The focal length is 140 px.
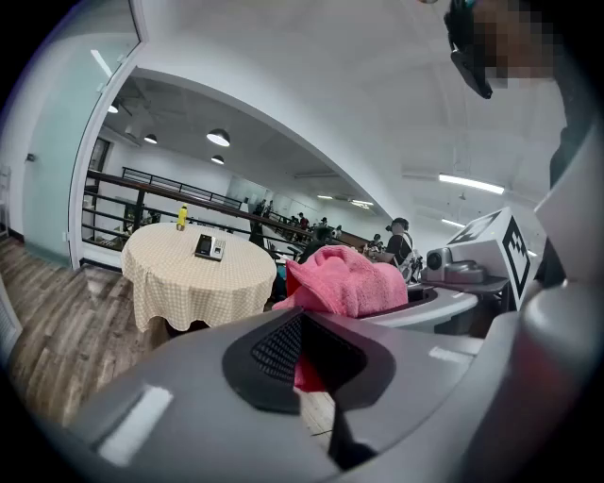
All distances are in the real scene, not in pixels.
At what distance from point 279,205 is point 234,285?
7759mm

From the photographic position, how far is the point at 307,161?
5.697m

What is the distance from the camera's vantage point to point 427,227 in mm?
5148

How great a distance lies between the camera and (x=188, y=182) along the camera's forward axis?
5468 millimetres

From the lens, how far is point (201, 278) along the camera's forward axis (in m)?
0.574

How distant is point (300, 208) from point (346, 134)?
225.67 inches

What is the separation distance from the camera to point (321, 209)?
329.30 inches

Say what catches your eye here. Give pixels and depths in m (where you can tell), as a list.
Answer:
- yellow bottle (180, 217): 0.931 m
- railing (170, 185)
- cloth (348, 281)

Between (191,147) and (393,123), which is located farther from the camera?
(191,147)

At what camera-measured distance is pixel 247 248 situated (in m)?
1.212

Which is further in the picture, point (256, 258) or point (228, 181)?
point (228, 181)

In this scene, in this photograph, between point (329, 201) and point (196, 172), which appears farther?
point (329, 201)

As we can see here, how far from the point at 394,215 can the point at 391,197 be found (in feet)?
2.132

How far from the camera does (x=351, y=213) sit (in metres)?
7.484

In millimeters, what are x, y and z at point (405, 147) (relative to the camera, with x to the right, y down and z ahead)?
(2499, -2220, 2648)

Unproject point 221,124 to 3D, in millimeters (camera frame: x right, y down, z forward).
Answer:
(-2875, -4066, 3846)

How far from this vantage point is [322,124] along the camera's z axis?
1.887 m

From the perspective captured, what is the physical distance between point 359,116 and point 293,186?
5.785 meters
